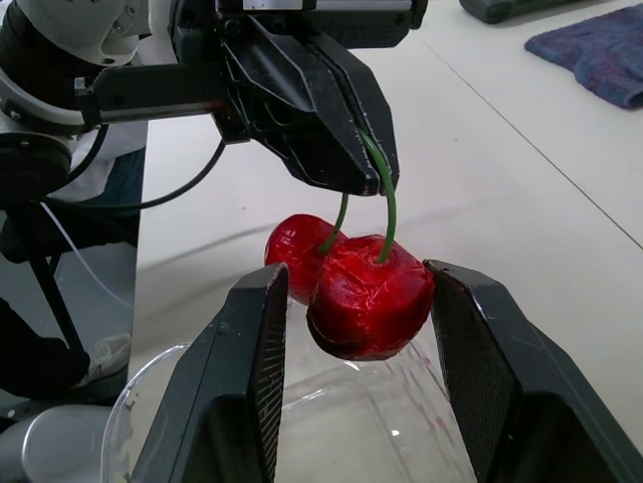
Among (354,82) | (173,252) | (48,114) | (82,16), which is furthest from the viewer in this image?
(173,252)

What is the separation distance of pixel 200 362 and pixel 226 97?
3.79 inches

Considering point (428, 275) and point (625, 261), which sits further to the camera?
point (625, 261)

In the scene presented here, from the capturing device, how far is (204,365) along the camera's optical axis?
66mm

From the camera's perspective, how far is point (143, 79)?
0.120 m

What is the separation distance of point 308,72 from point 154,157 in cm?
42.0

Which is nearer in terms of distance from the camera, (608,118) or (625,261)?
(625,261)

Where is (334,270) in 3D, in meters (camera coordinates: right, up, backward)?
(0.003, -0.006, -0.090)

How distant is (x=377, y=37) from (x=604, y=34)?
494 millimetres

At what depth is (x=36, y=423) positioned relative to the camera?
37.6 cm

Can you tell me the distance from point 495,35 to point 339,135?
567mm

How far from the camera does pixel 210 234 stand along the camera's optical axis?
364 millimetres

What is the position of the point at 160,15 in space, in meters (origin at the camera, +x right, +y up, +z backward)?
(-0.058, 0.082, -0.140)

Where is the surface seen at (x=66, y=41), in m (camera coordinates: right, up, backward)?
(-0.127, 0.101, -0.195)

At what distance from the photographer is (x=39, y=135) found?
9.59 inches

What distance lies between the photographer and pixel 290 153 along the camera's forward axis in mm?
102

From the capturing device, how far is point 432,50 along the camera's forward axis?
526 millimetres

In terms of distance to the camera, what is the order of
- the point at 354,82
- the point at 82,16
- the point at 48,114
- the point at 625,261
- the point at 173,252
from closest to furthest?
1. the point at 354,82
2. the point at 82,16
3. the point at 48,114
4. the point at 625,261
5. the point at 173,252

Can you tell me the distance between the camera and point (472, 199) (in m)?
0.340

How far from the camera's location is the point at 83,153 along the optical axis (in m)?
0.298

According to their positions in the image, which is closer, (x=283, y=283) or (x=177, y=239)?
(x=283, y=283)

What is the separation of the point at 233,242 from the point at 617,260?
11.89 inches

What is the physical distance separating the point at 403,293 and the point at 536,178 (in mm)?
320
